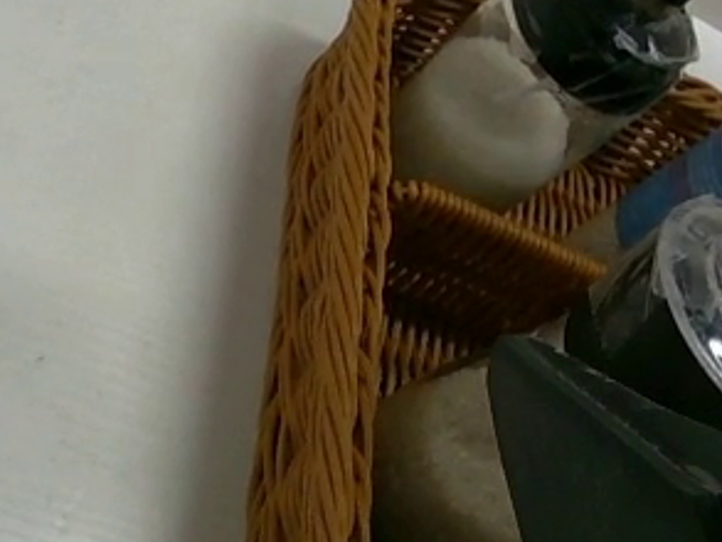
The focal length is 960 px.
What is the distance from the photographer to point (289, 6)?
0.41m

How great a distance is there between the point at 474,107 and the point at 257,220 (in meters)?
0.09

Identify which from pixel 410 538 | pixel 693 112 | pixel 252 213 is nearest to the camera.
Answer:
pixel 410 538

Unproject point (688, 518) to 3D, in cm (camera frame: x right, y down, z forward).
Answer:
(2.8, 2.1, 8.7)

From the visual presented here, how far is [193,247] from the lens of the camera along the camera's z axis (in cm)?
32.2

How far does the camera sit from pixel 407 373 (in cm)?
34.0

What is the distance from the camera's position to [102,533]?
0.851ft

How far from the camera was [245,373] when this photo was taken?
310mm

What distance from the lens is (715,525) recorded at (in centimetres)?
8.3

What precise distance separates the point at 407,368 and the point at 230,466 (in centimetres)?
7.9

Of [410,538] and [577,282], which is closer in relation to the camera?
[410,538]

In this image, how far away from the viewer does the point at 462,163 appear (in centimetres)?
34.5

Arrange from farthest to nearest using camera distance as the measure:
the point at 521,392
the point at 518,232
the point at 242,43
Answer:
1. the point at 242,43
2. the point at 518,232
3. the point at 521,392

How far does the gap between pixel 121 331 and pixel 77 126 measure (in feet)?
0.25

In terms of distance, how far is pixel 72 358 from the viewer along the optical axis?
0.28 metres

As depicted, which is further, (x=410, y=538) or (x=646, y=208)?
(x=646, y=208)

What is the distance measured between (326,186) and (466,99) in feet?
0.19

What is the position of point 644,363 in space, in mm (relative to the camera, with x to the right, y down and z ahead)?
(60, 20, 215)

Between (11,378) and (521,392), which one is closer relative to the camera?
(521,392)

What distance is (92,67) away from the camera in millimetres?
336

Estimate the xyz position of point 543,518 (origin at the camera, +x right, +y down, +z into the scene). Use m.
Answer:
(0.023, 0.032, 0.128)

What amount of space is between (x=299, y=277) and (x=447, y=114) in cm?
7.9

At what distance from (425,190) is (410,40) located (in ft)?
0.37
